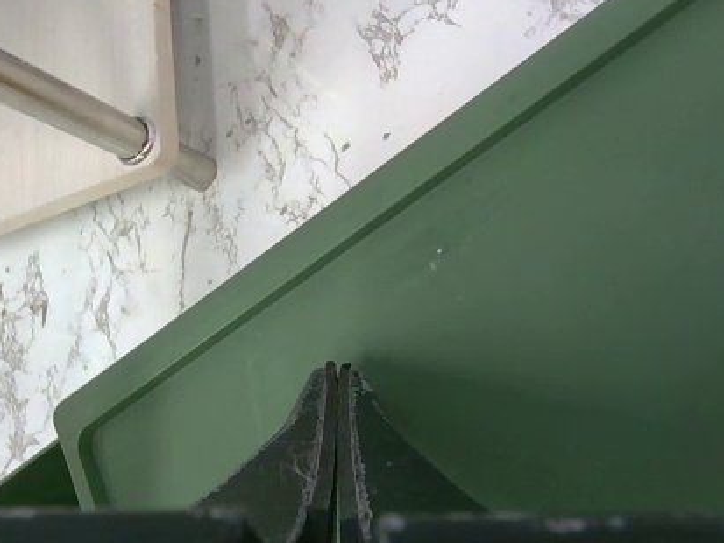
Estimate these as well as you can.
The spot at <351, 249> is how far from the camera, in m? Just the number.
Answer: 0.154
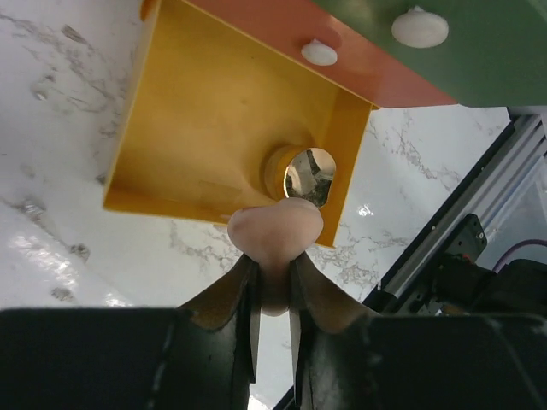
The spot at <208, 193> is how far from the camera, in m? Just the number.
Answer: 0.292
